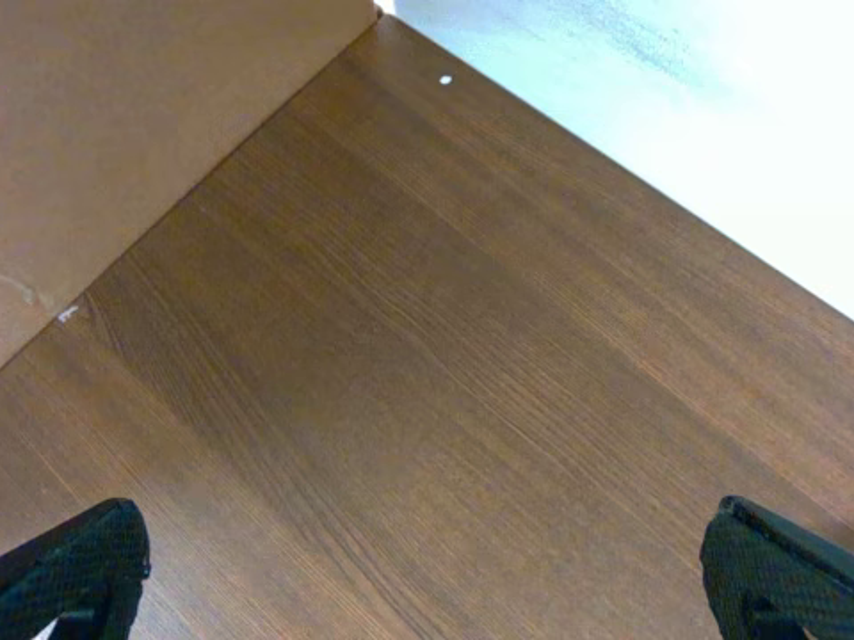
To line the gripper up with the brown cardboard sheet at 56,109 in its own frame, it must move 3.1 cm up.
